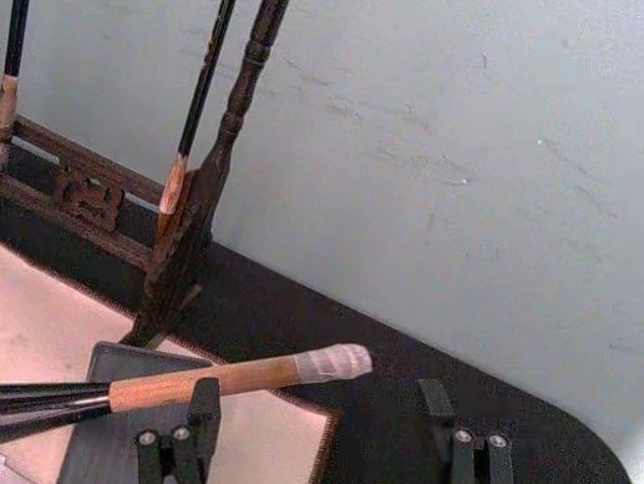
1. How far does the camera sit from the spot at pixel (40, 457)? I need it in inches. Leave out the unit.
9.2
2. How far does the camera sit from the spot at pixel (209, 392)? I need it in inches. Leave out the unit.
6.0
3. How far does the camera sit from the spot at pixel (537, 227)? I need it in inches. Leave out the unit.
16.6
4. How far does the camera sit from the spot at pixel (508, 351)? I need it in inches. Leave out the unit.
18.4
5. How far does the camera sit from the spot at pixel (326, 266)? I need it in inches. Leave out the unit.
18.8
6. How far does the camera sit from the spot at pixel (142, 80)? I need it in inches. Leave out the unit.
17.9
